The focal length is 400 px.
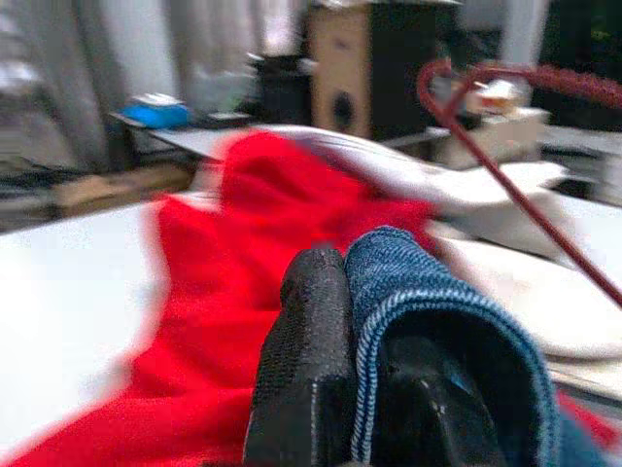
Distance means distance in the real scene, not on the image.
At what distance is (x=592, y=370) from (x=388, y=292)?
29.2 cm

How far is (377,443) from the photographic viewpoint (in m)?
0.057

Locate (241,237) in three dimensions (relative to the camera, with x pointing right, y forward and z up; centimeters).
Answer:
(-5.0, 28.0, -0.3)

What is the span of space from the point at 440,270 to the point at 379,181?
29.3 cm

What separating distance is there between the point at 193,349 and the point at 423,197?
23.8 centimetres

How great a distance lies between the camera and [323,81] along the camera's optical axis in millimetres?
1058

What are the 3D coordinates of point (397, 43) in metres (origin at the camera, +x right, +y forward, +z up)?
(0.203, 0.939, 0.456)

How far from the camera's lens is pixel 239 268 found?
0.264 meters

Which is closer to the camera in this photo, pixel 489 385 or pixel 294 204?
pixel 489 385

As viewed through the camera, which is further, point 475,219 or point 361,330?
point 475,219

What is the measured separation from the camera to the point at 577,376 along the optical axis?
269 millimetres

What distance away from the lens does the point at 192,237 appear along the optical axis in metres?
0.281

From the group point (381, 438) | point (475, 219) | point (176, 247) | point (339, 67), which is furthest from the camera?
point (339, 67)

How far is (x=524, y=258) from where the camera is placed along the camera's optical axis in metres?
0.341

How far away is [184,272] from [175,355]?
7.2cm

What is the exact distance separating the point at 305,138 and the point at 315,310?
1.003ft

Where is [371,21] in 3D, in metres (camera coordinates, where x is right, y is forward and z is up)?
(0.135, 0.889, 0.481)

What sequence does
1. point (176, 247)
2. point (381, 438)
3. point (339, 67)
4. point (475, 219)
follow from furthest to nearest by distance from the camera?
point (339, 67) > point (475, 219) > point (176, 247) > point (381, 438)

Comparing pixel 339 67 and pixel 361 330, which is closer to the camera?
pixel 361 330

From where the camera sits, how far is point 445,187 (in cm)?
36.0

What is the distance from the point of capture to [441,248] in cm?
32.7

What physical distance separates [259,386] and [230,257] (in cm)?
21.4

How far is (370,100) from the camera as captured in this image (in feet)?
3.131
